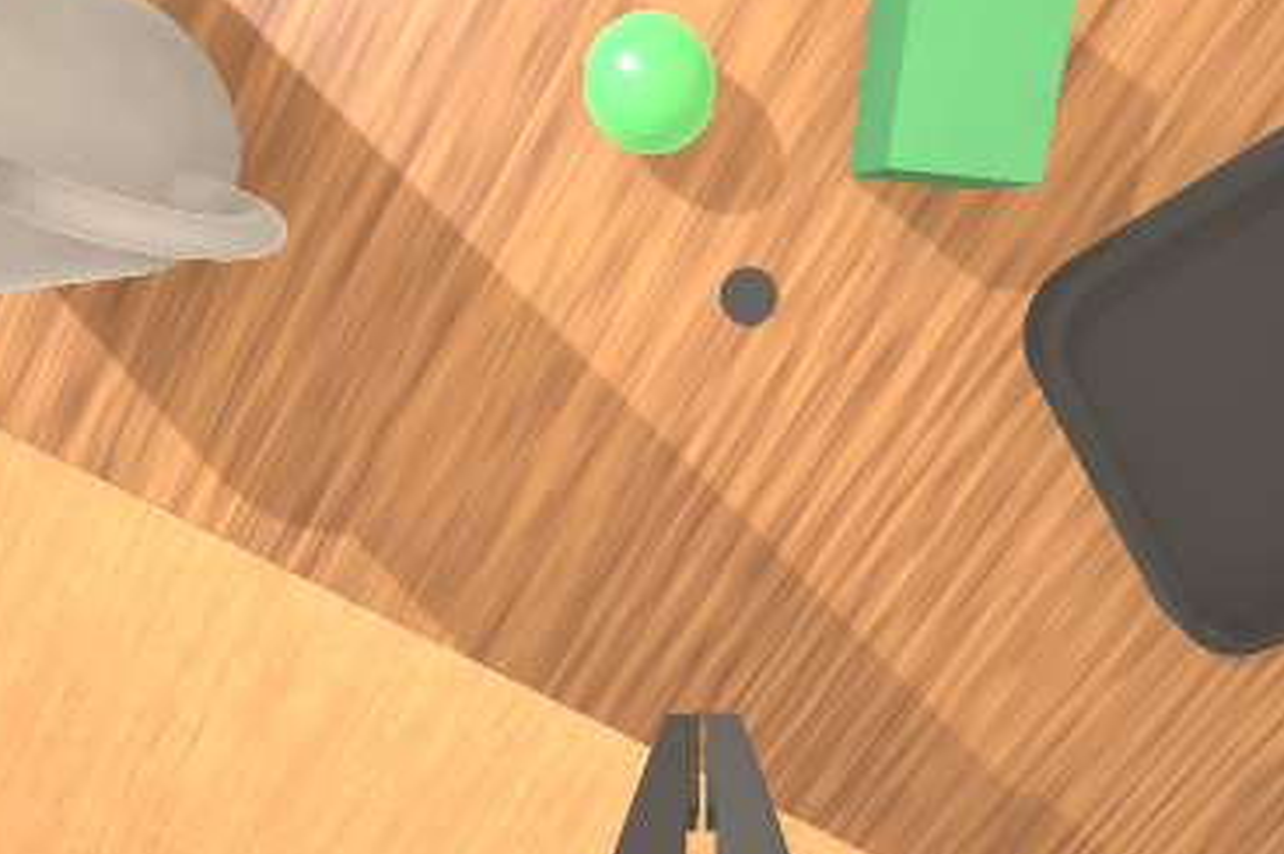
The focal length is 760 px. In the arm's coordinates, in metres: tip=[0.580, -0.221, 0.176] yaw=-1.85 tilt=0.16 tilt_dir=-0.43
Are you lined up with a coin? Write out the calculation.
Coin: at (746, 295)
Spot straight below the gripper: (696, 493)
Offset right in the picture: about 0.016 m
Offset up in the picture: about 0.067 m
Picture right, in the arm's axes = (cos(yaw), sin(yaw)) = (cos(-1.85), sin(-1.85)) = (-0.276, -0.961)
Picture up, in the arm's axes = (-sin(yaw), cos(yaw)) = (0.961, -0.276)
Move = offset right * picture right + offset up * picture up = 0.016 * (-0.276, -0.961) + 0.067 * (0.961, -0.276) = (0.060, -0.034) m
Goal = tip + move = (0.580, -0.221) + (0.060, -0.034) = (0.640, -0.255) m
Length of the move = sqrt(0.060^2 + (-0.034)^2) = 0.069 m
Lined up (within 0.02 m)? 0.069 >= 0.02, so no
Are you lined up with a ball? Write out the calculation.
Ball: at (648, 82)
Spot straight below the gripper: (696, 493)
Offset right in the picture: about -0.012 m
Offset up in the picture: about 0.126 m
Picture right, in the arm's axes = (cos(yaw), sin(yaw)) = (cos(-1.85), sin(-1.85)) = (-0.276, -0.961)
Picture up, in the arm's axes = (-sin(yaw), cos(yaw)) = (0.961, -0.276)
Move = offset right * picture right + offset up * picture up = -0.012 * (-0.276, -0.961) + 0.126 * (0.961, -0.276) = (0.124, -0.023) m
Goal = tip + move = (0.580, -0.221) + (0.124, -0.023) = (0.704, -0.244) m
Length of the move = sqrt(0.124^2 + (-0.023)^2) = 0.126 m
Lined up (within 0.02 m)? 0.126 >= 0.02, so no
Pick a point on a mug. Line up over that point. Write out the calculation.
Mug: at (8, 103)
Spot straight below the gripper: (696, 493)
Offset right in the picture: about -0.134 m
Offset up in the picture: about 0.113 m
Picture right, in the arm's axes = (cos(yaw), sin(yaw)) = (cos(-1.85), sin(-1.85)) = (-0.276, -0.961)
Picture up, in the arm's axes = (-sin(yaw), cos(yaw)) = (0.961, -0.276)
Move = offset right * picture right + offset up * picture up = -0.134 * (-0.276, -0.961) + 0.113 * (0.961, -0.276) = (0.146, 0.098) m
Goal = tip + move = (0.580, -0.221) + (0.146, 0.098) = (0.726, -0.123) m
Length of the move = sqrt(0.146^2 + 0.098^2) = 0.176 m
Lined up before the move (within 0.02 m)? 0.176 >= 0.02, so no
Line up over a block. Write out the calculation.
Block: at (967, 50)
Spot straight below the gripper: (696, 493)
Offset right in the picture: about 0.066 m
Offset up in the picture: about 0.132 m
Picture right, in the arm's axes = (cos(yaw), sin(yaw)) = (cos(-1.85), sin(-1.85)) = (-0.276, -0.961)
Picture up, in the arm's axes = (-sin(yaw), cos(yaw)) = (0.961, -0.276)
Move = offset right * picture right + offset up * picture up = 0.066 * (-0.276, -0.961) + 0.132 * (0.961, -0.276) = (0.109, -0.100) m
Goal = tip + move = (0.580, -0.221) + (0.109, -0.100) = (0.689, -0.321) m
Length of the move = sqrt(0.109^2 + (-0.100)^2) = 0.148 m
Lined up before the move (within 0.02 m)? 0.148 >= 0.02, so no
